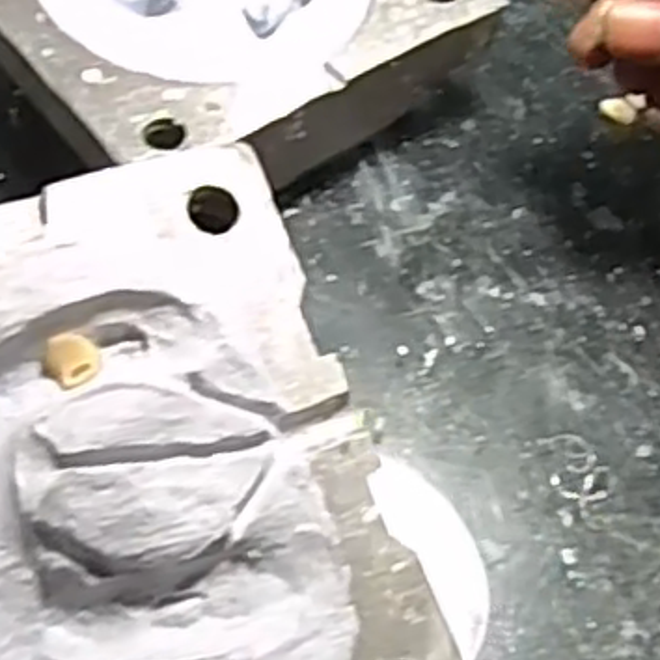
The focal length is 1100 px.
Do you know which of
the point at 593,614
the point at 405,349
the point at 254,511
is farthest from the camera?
the point at 405,349

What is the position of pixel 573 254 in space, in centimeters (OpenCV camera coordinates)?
(6.9, -2.2, 31.4)

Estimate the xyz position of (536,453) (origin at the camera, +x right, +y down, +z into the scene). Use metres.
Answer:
(0.051, 0.030, 0.279)

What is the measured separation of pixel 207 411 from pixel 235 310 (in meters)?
0.022

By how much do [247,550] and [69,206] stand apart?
0.246ft

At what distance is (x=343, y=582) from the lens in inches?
8.36

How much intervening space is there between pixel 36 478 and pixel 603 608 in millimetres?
133

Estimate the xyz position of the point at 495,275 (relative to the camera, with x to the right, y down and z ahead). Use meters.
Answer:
(0.046, -0.016, 0.308)

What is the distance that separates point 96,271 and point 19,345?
0.020 metres

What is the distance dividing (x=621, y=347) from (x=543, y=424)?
0.034m

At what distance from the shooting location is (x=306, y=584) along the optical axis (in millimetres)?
212

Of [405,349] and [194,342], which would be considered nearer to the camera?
[194,342]

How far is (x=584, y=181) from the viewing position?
0.330 m

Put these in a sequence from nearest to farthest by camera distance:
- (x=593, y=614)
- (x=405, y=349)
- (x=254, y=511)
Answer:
(x=254, y=511), (x=593, y=614), (x=405, y=349)

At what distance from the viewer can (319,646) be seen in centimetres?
20.7

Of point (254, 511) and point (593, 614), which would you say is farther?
point (593, 614)

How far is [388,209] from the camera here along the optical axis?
0.319 m

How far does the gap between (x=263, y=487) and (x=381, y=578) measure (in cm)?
2.8

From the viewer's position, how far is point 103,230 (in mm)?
217

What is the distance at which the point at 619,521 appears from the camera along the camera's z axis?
27.1 cm

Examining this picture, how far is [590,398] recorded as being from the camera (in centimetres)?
29.0

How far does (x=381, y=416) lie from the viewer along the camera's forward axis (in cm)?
28.1
